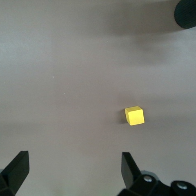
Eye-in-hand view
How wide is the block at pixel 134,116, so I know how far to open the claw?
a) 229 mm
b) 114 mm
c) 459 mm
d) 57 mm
d
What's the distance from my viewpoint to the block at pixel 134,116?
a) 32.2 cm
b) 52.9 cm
b
